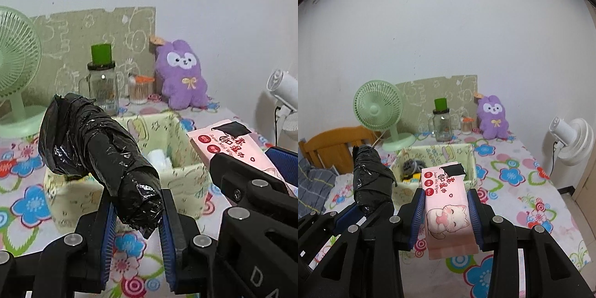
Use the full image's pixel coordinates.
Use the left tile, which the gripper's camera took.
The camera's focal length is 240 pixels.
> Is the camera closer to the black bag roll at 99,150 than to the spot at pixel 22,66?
Yes.
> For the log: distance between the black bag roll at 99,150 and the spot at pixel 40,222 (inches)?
Estimated: 10.8 inches.
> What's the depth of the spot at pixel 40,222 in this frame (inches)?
The spot at pixel 40,222 sits about 12.5 inches away.
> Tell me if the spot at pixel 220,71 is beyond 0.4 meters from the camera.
Yes.
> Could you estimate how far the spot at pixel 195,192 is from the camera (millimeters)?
I'd say 293 millimeters.
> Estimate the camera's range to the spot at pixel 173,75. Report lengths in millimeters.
638 millimeters.
